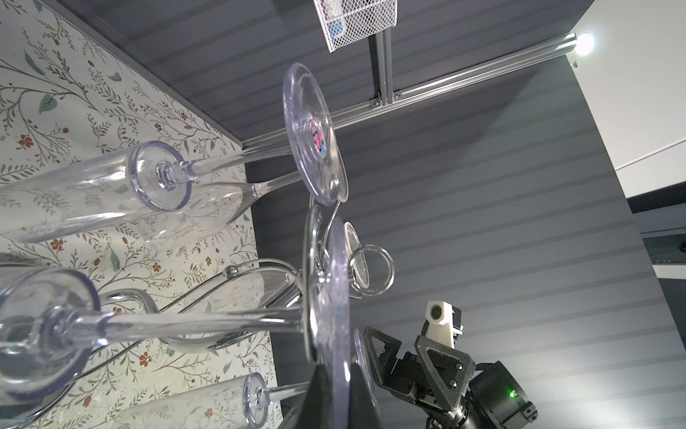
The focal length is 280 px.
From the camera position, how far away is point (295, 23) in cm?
53.5

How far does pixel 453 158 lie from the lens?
0.79 meters

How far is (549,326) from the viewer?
0.68 metres

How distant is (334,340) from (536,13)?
853 mm

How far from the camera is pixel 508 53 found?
771 mm

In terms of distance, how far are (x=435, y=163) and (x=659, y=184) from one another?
207.5 centimetres

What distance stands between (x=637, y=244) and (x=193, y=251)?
98.7cm

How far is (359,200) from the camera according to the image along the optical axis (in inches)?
32.28

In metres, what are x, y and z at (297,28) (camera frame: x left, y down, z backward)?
(0.089, -0.335, -0.546)

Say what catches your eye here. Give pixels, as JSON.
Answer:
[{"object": "stem", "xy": [193, 322]}]

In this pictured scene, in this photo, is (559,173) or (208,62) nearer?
(208,62)

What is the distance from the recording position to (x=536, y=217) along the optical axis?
2.371 feet

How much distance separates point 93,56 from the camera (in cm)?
42.0

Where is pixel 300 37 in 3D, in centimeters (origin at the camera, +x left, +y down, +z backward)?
(8.8, -33.2, -57.0)

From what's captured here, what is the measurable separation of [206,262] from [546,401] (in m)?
0.82

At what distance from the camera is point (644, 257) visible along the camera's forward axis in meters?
0.67

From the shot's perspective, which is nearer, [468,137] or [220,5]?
[220,5]

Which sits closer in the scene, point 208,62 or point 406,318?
point 208,62
